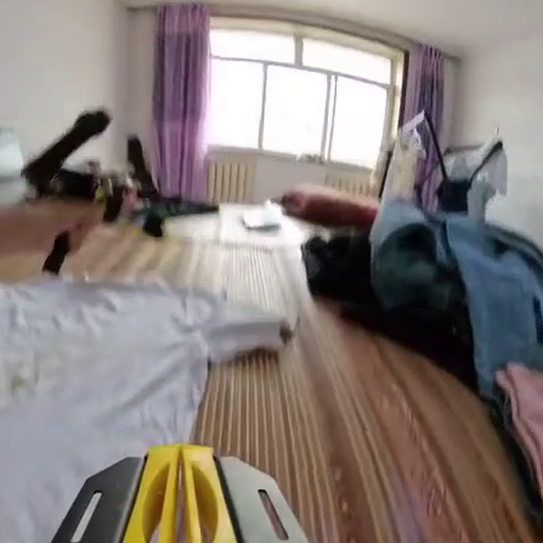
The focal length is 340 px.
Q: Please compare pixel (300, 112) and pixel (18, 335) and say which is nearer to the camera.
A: pixel (18, 335)
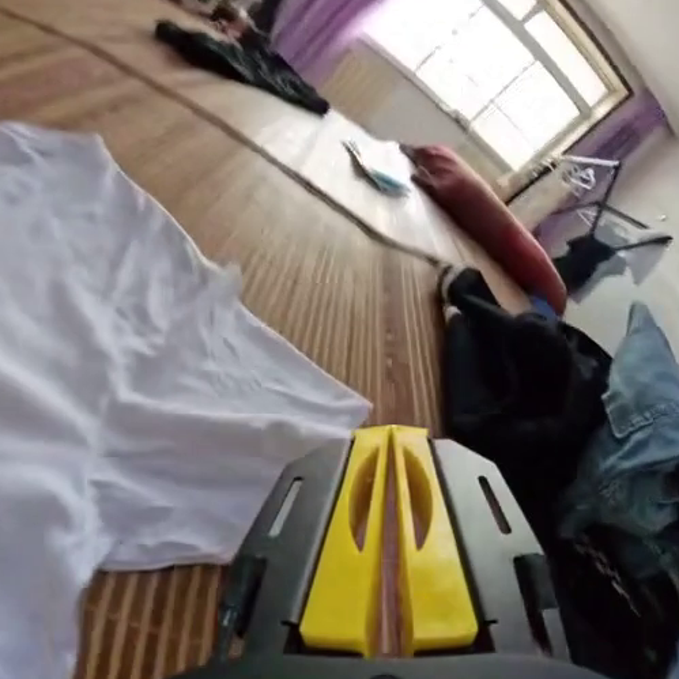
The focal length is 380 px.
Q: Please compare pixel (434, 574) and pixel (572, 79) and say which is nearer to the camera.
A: pixel (434, 574)
